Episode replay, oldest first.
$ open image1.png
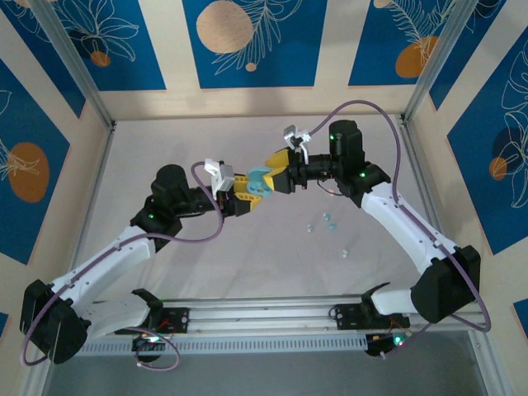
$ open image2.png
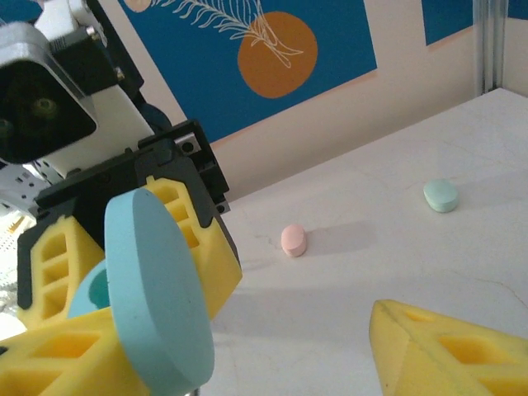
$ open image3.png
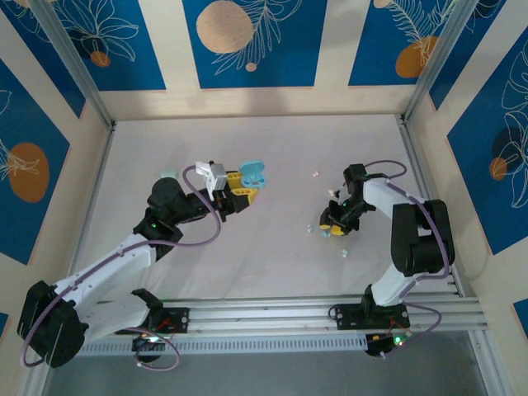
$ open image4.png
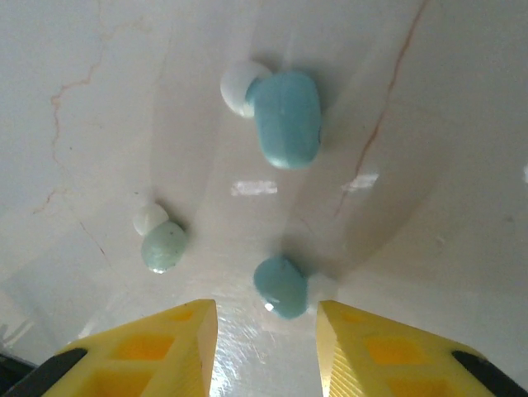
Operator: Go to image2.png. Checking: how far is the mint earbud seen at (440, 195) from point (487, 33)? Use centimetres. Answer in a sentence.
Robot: The distance is about 41 cm.
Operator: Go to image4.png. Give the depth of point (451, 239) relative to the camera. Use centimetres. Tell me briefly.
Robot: 8 cm or so.
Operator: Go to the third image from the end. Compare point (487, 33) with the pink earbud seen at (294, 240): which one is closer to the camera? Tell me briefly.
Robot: Going with the pink earbud seen at (294, 240).
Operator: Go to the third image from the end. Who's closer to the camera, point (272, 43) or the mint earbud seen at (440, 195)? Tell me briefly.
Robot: Closer: the mint earbud seen at (440, 195)
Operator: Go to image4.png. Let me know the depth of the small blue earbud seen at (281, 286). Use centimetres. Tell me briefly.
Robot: 10 cm or so.
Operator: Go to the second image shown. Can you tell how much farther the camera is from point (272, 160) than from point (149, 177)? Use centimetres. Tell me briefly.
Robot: Around 63 cm, I think.
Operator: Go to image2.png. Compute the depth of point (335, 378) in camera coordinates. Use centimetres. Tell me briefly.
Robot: Looks like 38 cm.
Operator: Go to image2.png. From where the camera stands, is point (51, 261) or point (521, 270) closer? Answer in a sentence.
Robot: Point (51, 261) is nearer the lens.
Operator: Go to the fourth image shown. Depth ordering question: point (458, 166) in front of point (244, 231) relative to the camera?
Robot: Yes.
